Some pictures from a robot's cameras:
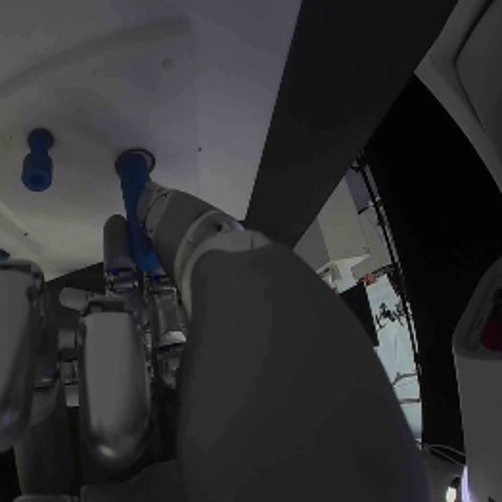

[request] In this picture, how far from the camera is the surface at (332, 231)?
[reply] About 168.6 centimetres from the camera.
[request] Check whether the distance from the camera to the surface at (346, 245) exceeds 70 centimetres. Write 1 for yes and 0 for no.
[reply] 1
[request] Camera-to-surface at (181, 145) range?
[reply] Its depth is about 13.8 centimetres.
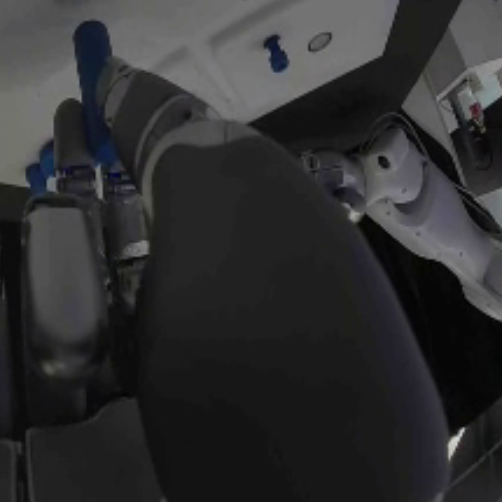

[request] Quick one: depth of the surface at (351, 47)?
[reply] It's roughly 27.3 centimetres from the lens.
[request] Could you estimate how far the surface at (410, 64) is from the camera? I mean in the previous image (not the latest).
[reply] That's 15.1 centimetres.
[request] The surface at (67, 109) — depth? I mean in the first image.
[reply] I'd estimate 8.8 centimetres.
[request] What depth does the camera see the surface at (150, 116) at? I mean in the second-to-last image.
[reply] Close to 11.4 centimetres.
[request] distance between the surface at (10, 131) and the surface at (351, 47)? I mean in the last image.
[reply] 30.3 centimetres or so.
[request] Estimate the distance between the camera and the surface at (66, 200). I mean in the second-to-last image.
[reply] 12.8 centimetres or so.
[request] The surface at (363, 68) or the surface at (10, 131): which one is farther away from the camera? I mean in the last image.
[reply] The surface at (363, 68), it's more distant.
